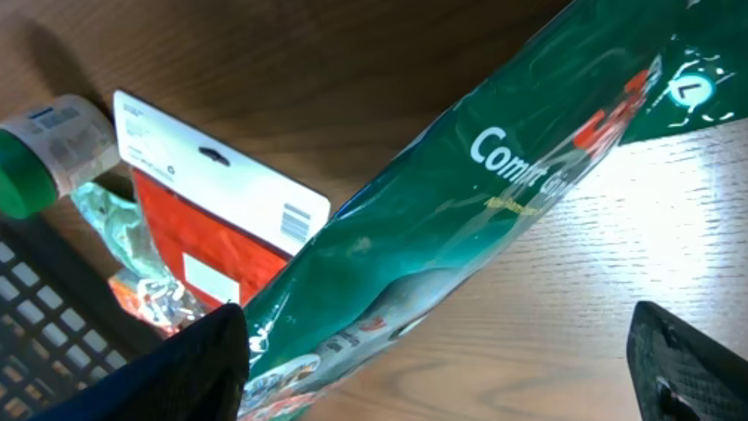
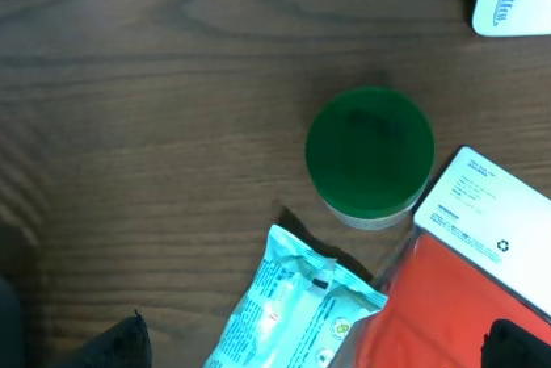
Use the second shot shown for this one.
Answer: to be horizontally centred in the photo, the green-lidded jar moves left.
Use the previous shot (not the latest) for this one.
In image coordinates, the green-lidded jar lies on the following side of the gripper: left.
